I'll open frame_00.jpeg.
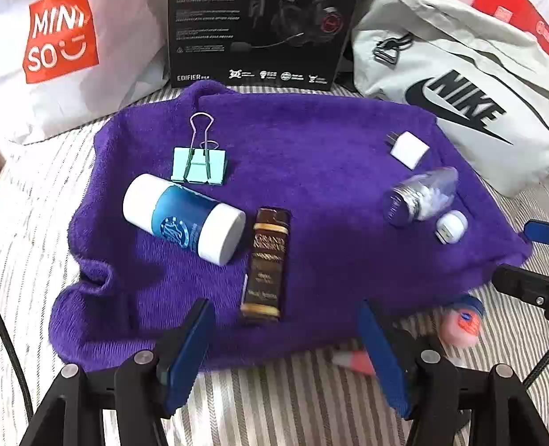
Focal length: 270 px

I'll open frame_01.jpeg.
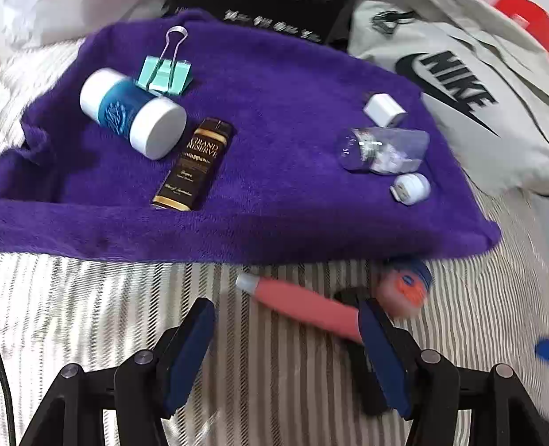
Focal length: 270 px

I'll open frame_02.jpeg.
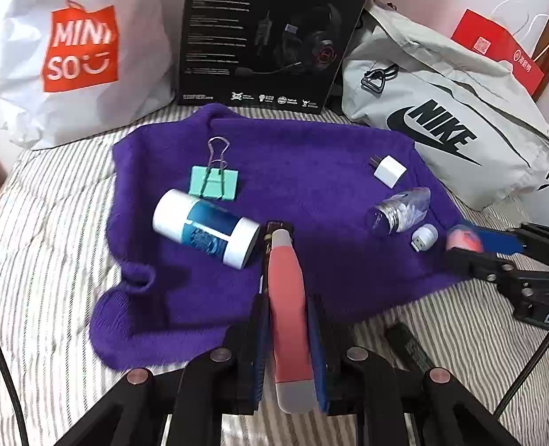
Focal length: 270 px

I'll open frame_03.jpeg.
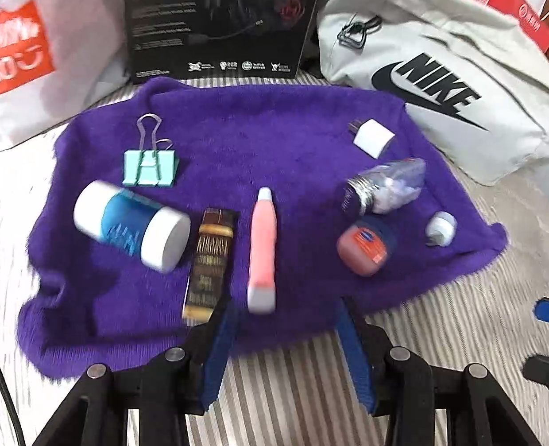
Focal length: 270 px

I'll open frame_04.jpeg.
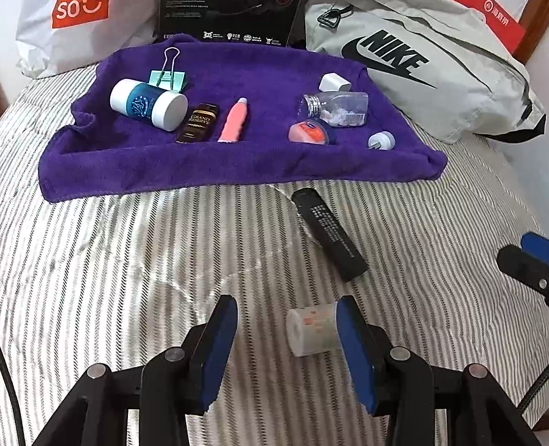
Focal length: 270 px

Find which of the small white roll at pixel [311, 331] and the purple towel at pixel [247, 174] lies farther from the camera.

I'd go with the purple towel.

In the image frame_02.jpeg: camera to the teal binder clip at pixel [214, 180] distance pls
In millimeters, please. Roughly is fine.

Its depth is about 235 millimetres.

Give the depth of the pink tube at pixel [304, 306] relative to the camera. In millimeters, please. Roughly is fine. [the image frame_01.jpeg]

It's about 129 millimetres away.

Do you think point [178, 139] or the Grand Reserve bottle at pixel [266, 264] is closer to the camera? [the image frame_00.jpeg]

The Grand Reserve bottle at pixel [266, 264].

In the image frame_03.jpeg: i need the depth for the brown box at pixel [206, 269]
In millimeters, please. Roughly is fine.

The depth is 159 millimetres.

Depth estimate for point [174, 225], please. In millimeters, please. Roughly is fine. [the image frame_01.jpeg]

It's roughly 109 millimetres from the lens.

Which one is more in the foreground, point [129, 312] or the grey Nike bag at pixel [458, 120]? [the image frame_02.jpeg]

Point [129, 312] is closest.

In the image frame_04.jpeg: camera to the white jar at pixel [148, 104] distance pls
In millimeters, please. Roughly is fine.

Approximately 202 millimetres.

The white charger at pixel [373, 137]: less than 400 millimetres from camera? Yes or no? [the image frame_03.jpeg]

Yes

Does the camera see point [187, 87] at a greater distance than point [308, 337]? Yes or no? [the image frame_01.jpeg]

Yes

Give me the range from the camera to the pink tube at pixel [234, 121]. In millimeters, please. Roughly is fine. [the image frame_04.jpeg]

The pink tube at pixel [234, 121] sits about 233 millimetres away.

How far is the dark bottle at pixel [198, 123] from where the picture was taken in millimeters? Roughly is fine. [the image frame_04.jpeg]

Estimated at 225 millimetres.

